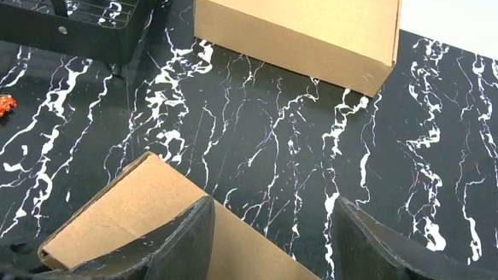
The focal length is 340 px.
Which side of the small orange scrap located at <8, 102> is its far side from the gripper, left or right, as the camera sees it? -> left
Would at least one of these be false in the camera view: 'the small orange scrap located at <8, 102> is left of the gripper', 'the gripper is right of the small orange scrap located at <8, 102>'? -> no
